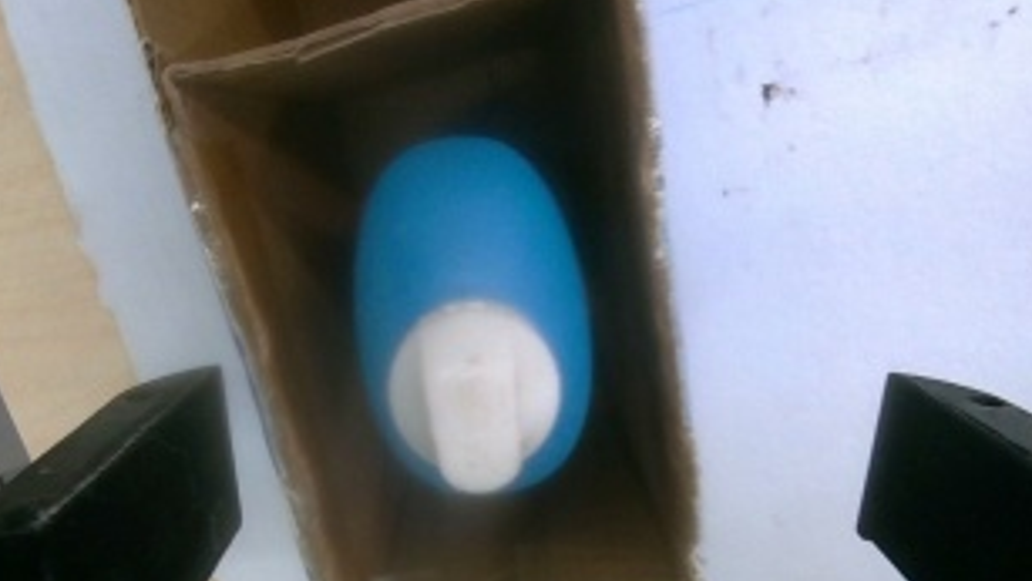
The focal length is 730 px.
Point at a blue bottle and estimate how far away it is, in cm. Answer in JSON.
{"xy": [472, 297], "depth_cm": 14.4}
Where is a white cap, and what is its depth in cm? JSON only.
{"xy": [475, 387], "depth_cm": 12.7}
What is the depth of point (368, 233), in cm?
16.5
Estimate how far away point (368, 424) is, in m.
0.241
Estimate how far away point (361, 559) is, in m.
0.206
